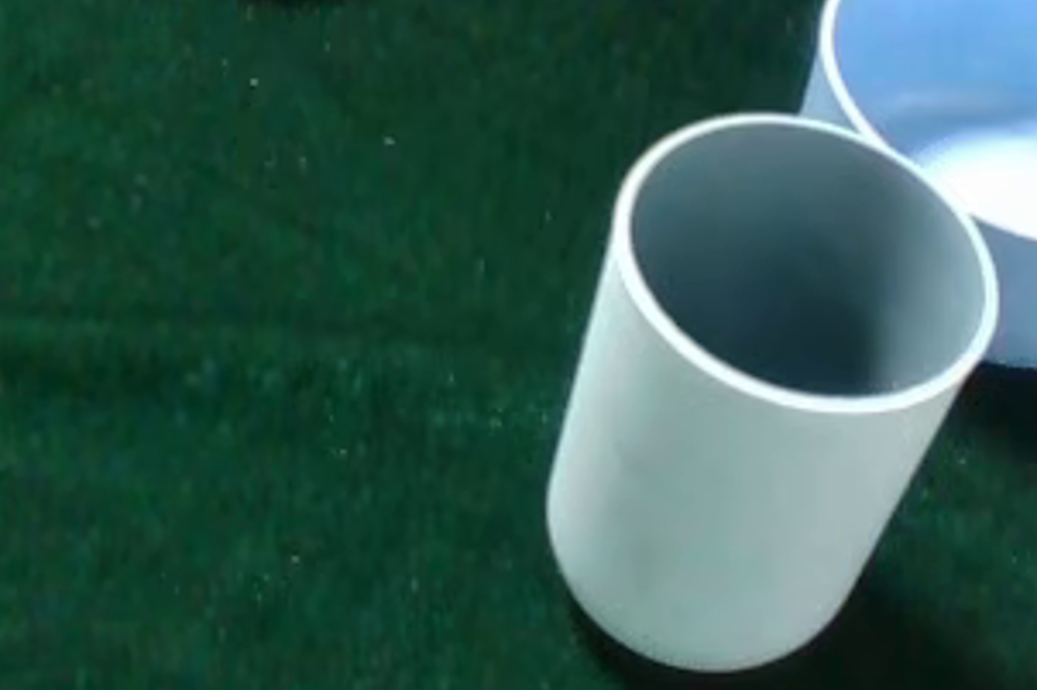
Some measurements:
Input: Is the cup at [794, 296] narrow enough for a parallel gripper with a 100 millimetres stroke?
Output: Yes.
Input: Tell me which way the cup at [794, 296] should move sideways to be centred in the frame.
Output: Left.
